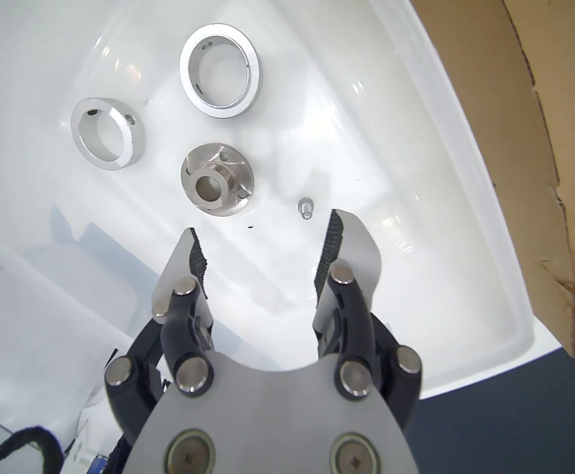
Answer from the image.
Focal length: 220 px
Q: How wide is the flanged hub at [233, 173] from the gripper's point of view in cm?
A: 5.5 cm
